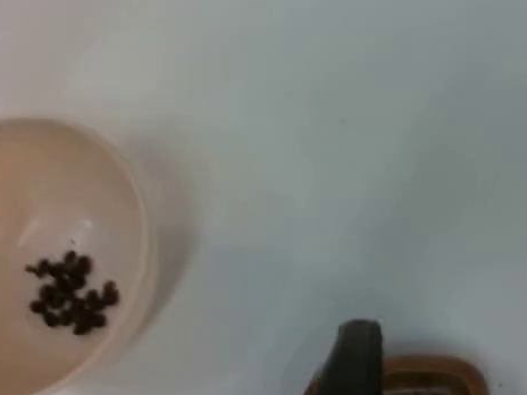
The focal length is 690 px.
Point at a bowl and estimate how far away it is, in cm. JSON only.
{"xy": [67, 195], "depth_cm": 40.5}
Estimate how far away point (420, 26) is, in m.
0.431
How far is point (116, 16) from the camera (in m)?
0.456
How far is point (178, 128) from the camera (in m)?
0.428
